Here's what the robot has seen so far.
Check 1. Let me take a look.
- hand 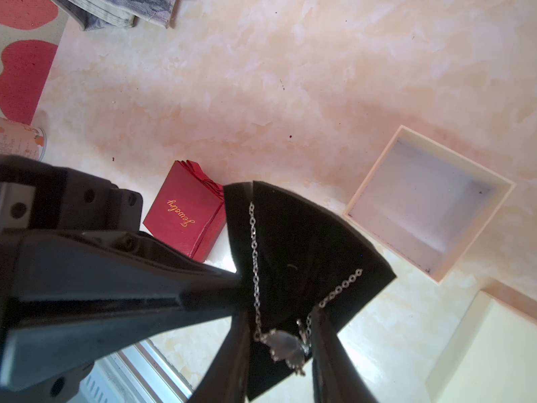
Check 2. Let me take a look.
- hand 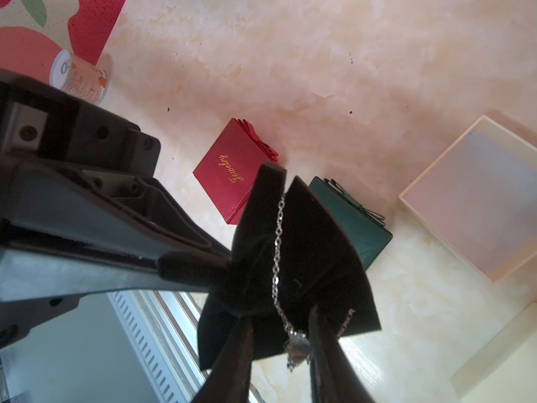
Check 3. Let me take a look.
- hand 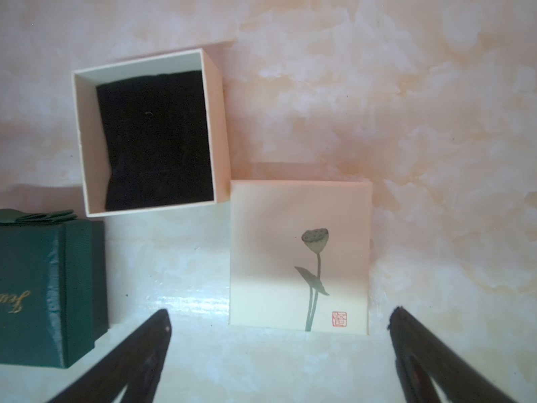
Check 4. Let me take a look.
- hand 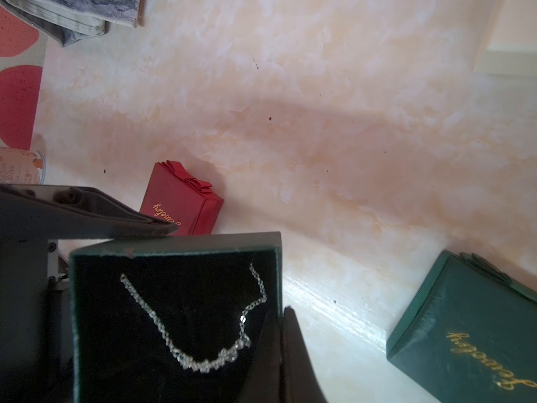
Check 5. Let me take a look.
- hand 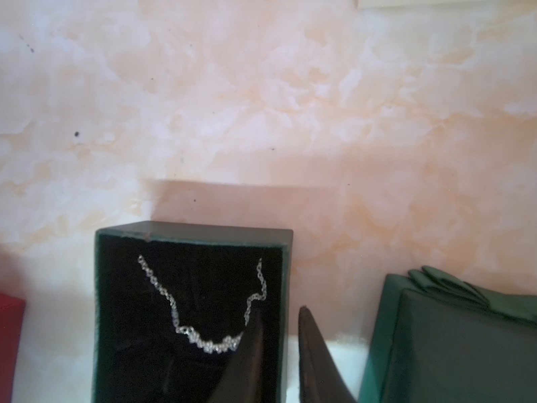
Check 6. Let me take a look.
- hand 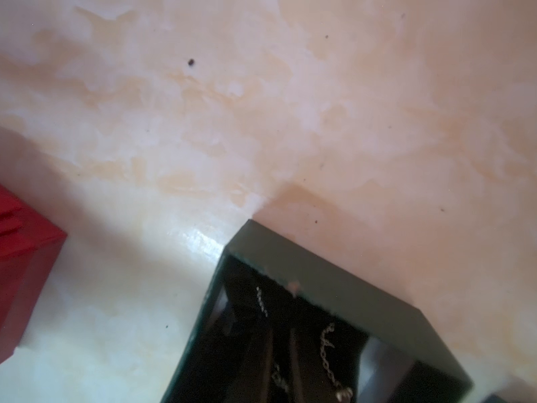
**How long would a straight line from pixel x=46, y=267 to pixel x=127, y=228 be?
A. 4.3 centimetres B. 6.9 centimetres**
A. 4.3 centimetres

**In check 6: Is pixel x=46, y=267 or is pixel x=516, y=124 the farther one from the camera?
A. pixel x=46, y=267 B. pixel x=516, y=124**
A. pixel x=46, y=267

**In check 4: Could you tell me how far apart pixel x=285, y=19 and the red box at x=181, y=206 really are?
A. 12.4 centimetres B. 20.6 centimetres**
B. 20.6 centimetres

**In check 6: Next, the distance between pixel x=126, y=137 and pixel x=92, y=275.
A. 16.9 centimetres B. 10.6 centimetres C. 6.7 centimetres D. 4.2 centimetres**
C. 6.7 centimetres

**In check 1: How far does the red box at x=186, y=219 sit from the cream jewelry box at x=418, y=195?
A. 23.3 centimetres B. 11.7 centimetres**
A. 23.3 centimetres

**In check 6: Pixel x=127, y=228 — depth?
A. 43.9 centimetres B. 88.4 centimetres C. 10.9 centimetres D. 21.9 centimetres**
C. 10.9 centimetres

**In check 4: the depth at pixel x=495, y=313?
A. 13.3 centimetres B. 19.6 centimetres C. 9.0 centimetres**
A. 13.3 centimetres

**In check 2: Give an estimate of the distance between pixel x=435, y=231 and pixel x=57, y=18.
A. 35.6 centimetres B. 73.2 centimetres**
B. 73.2 centimetres

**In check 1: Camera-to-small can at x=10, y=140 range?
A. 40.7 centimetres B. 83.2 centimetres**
A. 40.7 centimetres

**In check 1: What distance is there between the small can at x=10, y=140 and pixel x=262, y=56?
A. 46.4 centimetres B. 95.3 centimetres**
A. 46.4 centimetres

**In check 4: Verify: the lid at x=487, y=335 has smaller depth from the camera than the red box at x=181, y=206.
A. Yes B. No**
A. Yes

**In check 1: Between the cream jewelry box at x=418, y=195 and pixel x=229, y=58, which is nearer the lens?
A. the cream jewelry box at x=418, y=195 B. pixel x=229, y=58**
A. the cream jewelry box at x=418, y=195

